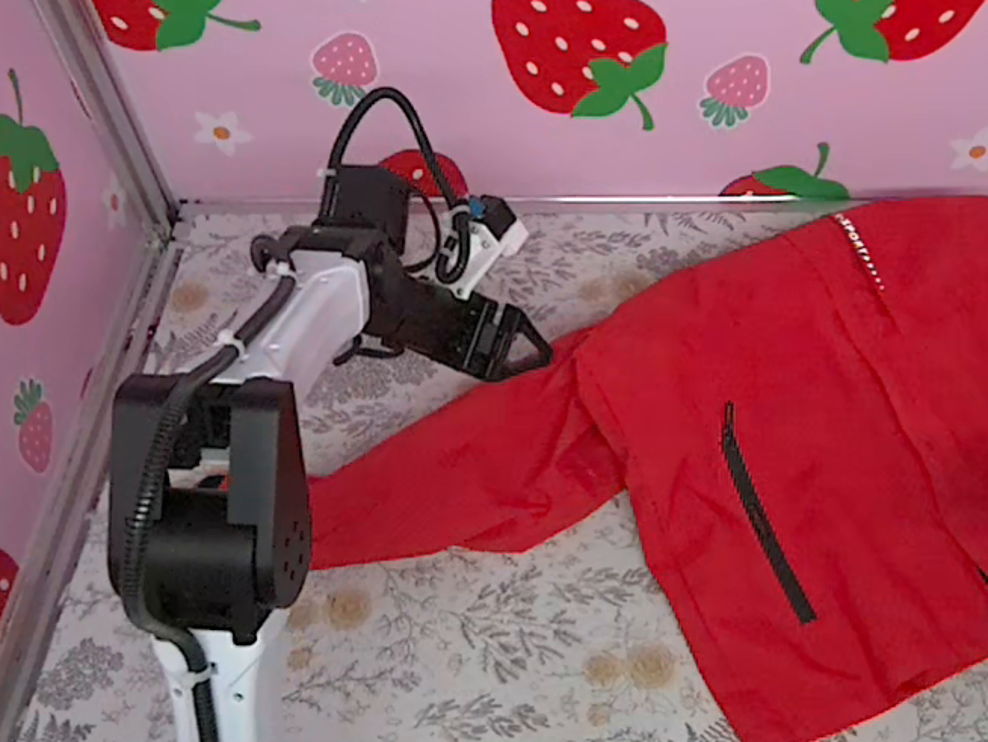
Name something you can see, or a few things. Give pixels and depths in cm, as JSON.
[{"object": "red zip-up jacket", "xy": [815, 435], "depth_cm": 96.4}]
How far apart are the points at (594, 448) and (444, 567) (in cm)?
16.7
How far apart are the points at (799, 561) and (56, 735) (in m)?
0.62
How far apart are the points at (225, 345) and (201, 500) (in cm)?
8.7
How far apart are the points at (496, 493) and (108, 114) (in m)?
0.58
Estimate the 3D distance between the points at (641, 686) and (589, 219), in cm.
52.8
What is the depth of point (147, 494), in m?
0.58
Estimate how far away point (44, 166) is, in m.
1.06
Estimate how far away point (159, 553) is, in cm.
57.6
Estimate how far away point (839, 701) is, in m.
0.87
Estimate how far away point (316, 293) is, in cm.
70.5
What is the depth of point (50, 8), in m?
1.02
